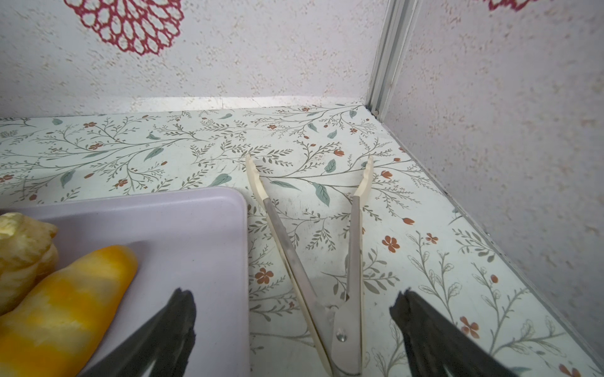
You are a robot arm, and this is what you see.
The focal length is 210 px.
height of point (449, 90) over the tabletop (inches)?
approx. 2.8 inches
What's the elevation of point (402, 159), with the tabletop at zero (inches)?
approx. 0.0 inches
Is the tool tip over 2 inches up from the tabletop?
yep
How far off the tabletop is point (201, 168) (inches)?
approx. 0.0 inches
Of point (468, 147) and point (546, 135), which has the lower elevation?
point (468, 147)
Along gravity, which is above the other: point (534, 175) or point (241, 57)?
point (241, 57)
